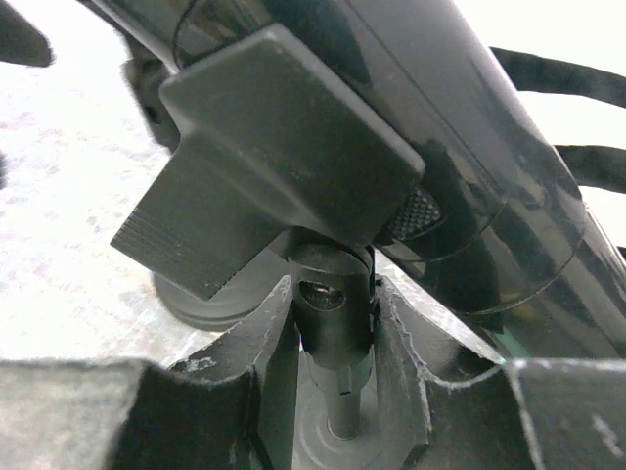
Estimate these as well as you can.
Check which of the surface at 106,73 and the surface at 66,378 is farther from the camera.

the surface at 106,73

The surface at 396,65 — depth (centimeters)? No need to be exact.

8cm

From the camera, how far is the surface at 457,306 (centimeters)? No need to be exact.

12cm

Work out how far the surface at 207,429 is from the camera's viewpoint. (Unit: centimeters) No need to be exact.

5cm

The surface at 218,360 — depth (centimeters)? No need to be exact.

8cm

please estimate depth for the surface at 320,151
(Unit: centimeters) No need to be exact.

9cm

